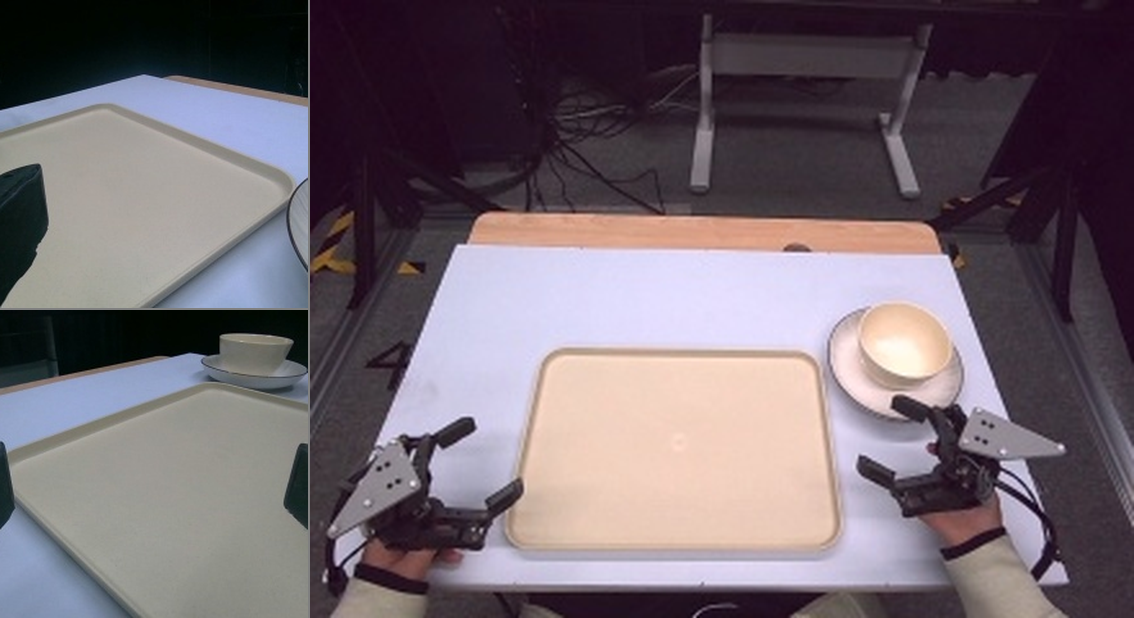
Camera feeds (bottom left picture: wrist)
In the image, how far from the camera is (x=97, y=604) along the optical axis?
0.151 m

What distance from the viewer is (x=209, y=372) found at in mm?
492

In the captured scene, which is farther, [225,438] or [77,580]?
[225,438]

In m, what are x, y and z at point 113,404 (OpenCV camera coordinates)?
(-0.060, -0.087, 0.404)

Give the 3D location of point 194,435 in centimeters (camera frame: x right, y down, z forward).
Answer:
(4.6, -3.3, 32.7)

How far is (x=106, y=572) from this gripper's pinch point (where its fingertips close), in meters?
0.095

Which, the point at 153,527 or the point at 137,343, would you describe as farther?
the point at 137,343

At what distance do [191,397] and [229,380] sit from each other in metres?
0.085

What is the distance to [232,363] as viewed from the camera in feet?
1.636

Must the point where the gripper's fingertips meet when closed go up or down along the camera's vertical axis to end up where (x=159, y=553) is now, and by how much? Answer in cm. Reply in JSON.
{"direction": "down", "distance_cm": 6.3}

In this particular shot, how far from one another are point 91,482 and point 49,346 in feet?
3.723

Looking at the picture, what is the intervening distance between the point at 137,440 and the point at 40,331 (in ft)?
3.549

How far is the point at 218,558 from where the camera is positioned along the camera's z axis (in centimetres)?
18.3

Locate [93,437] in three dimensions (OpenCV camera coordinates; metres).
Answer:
(-0.068, -0.029, 0.305)

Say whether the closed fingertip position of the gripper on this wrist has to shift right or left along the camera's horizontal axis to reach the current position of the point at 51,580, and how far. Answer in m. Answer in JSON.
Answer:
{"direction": "left", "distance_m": 0.057}

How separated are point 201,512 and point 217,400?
25.6 centimetres

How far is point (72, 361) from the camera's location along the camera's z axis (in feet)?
4.064

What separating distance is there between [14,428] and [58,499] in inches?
6.09

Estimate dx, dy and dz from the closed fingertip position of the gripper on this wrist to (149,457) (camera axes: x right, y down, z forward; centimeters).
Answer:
(-0.1, -0.3, 17.4)

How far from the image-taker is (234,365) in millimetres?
498

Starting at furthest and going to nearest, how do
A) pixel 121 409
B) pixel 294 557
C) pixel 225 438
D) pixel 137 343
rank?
pixel 137 343 → pixel 121 409 → pixel 225 438 → pixel 294 557

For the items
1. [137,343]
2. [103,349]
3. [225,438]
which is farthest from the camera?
[103,349]

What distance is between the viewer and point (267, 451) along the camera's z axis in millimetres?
304

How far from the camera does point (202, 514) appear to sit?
217 mm

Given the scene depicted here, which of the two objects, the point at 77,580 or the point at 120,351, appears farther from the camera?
the point at 120,351

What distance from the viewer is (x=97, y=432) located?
31.4cm

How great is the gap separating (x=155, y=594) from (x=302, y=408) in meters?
0.356
